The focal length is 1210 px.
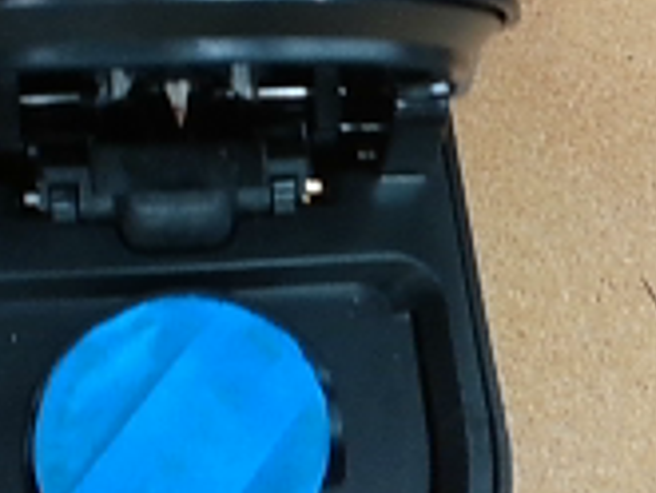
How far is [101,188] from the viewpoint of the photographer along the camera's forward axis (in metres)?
0.225

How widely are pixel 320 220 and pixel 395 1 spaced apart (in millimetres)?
96

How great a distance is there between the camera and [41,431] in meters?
0.219

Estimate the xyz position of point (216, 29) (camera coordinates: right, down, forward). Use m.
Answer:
(-0.014, -0.026, 0.147)

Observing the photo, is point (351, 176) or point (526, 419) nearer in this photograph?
point (351, 176)

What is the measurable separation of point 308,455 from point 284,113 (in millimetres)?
70

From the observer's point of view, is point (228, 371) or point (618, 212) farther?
point (618, 212)

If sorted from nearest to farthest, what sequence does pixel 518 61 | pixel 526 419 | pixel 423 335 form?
1. pixel 423 335
2. pixel 526 419
3. pixel 518 61

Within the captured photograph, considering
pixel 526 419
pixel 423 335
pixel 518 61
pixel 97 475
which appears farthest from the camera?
pixel 518 61

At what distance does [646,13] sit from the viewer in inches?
24.32

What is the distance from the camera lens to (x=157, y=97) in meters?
0.221

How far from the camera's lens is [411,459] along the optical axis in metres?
0.237

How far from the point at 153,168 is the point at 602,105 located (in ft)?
1.341

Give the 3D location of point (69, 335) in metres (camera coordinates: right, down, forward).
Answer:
(-0.050, 0.017, 0.237)

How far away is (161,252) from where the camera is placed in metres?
0.237

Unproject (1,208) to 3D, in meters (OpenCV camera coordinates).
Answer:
(-0.063, -0.007, 0.237)

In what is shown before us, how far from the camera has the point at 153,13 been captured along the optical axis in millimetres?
144

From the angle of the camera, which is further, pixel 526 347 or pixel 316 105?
pixel 526 347

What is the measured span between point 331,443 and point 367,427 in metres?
0.012

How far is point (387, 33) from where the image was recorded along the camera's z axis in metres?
0.157

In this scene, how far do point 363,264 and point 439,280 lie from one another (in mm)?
15

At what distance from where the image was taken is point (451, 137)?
257 millimetres
